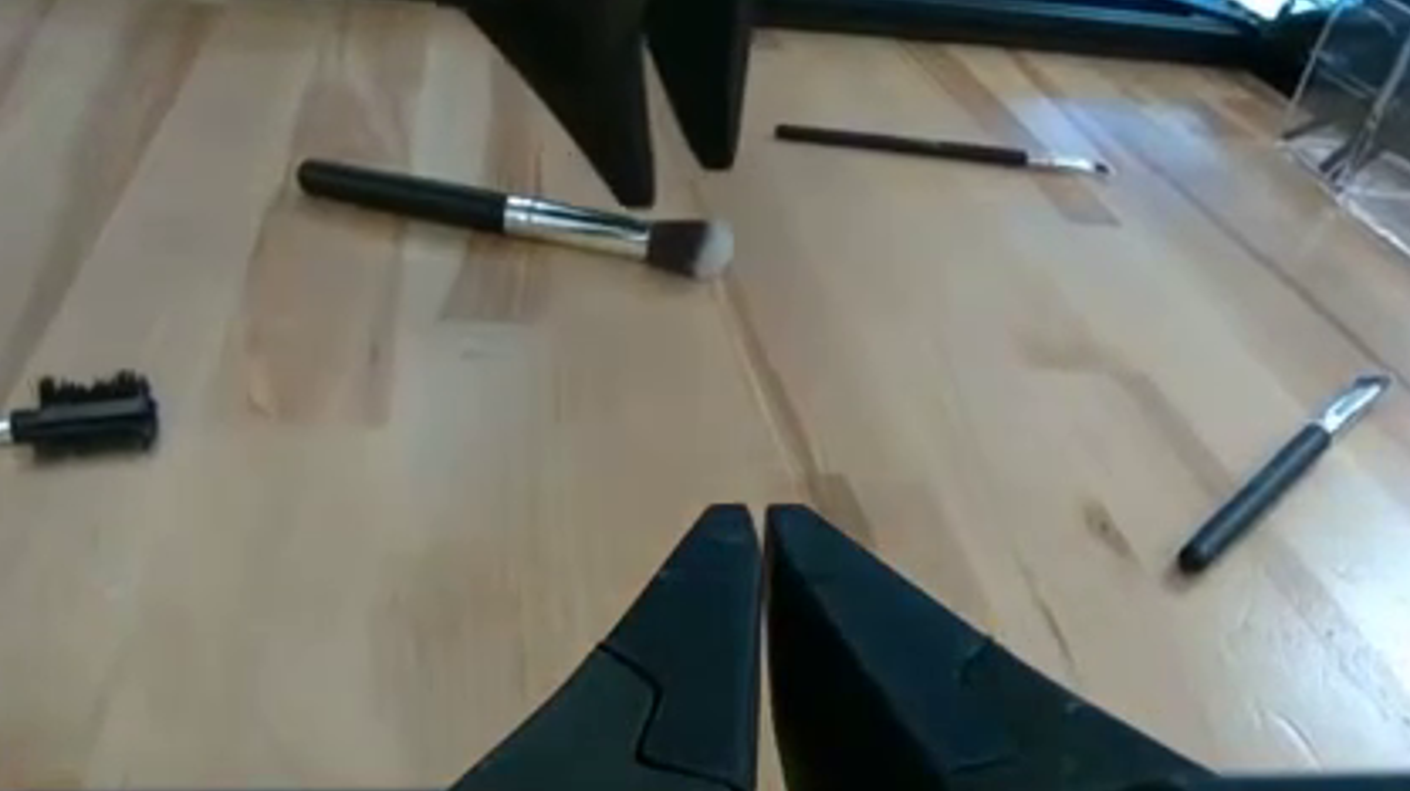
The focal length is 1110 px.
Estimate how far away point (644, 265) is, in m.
0.343
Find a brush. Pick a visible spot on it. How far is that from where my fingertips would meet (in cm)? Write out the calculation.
Where the fingertips would meet: at (779, 560), depth ≈ 10.9 cm
Brush: at (684, 248), depth ≈ 33.5 cm
Ahead = object depth - fingertip depth = 33.5 - 10.9 = 22.6 cm
Right of the fingertips ≈ -0.7 cm
Down from the fingertips ≈ -5.6 cm
Total distance = sqrt(ahead^2 + right^2 + down^2) = sqrt(22.6^2 + (-0.7)^2 + (-5.6)^2) = 23.3 cm
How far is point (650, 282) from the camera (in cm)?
33.3
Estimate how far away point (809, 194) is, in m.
0.401
